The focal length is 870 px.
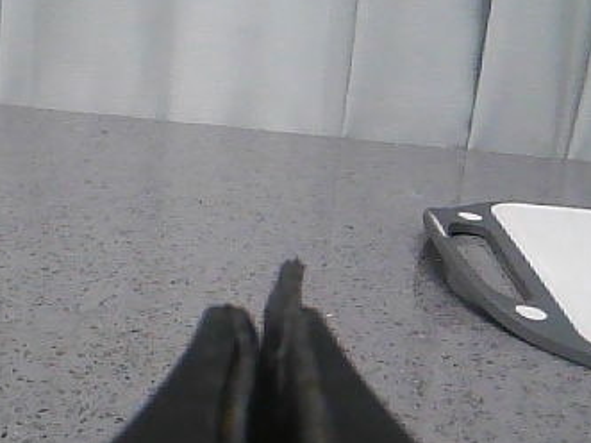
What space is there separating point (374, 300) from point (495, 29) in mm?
393

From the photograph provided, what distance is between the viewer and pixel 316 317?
4.65 inches

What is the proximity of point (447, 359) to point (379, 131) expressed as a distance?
1.380 ft

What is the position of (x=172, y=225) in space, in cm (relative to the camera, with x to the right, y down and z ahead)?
(-7.4, 0.3, 52.5)

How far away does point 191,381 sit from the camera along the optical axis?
9.8 centimetres

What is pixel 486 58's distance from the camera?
766 millimetres

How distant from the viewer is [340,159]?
0.714m

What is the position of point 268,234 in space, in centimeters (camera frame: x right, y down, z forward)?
(-1.6, 0.8, 52.6)

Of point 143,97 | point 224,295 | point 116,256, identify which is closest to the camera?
point 224,295

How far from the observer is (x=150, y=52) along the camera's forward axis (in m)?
0.764

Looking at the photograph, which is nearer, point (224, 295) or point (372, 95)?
point (224, 295)

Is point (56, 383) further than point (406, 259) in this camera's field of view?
No

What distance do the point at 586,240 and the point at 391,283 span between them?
15.9cm

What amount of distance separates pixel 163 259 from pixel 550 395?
20.9 cm

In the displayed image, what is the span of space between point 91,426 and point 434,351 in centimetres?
16.1

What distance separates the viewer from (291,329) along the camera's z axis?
11.3cm

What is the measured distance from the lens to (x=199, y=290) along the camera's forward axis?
0.439 metres

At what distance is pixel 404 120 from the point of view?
78.9 centimetres

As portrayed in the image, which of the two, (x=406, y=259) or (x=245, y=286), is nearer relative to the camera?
(x=245, y=286)

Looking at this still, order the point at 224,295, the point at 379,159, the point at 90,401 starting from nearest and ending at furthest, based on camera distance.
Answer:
the point at 90,401, the point at 224,295, the point at 379,159

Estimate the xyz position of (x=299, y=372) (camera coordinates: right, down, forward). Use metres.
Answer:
(0.000, 0.017, 0.102)

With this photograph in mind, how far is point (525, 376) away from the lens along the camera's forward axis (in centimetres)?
39.0

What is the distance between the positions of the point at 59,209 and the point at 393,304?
0.710 feet
